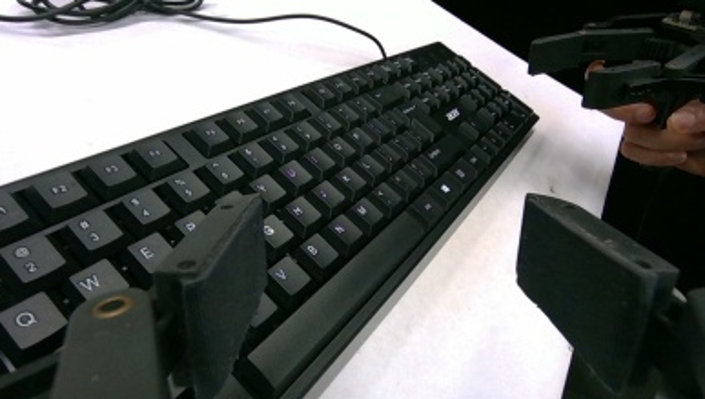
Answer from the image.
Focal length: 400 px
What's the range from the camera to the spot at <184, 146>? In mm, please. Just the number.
186
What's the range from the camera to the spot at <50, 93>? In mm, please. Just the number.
203
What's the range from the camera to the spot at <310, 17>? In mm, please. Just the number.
311
